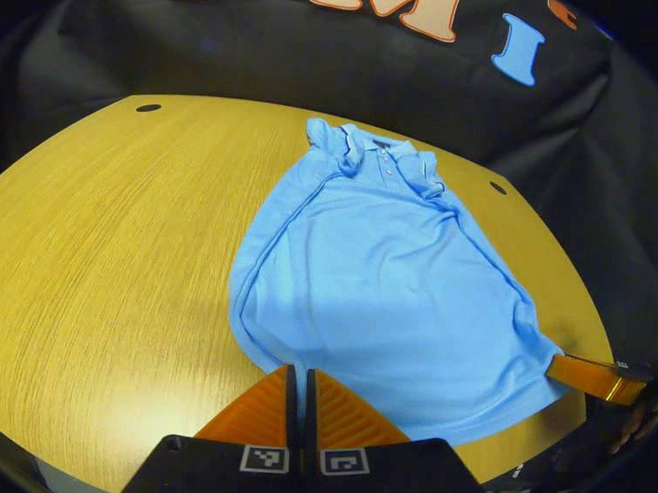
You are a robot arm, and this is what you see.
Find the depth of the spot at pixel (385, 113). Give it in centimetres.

57.6 cm.

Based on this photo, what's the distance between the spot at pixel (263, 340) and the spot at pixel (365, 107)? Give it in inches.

roughly 23.8 in

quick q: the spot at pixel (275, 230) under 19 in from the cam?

yes

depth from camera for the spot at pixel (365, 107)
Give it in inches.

Roughly 22.2 in.

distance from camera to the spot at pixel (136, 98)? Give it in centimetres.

That's 44.3 cm.

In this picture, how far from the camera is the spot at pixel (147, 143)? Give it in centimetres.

Estimated at 30.4 cm.

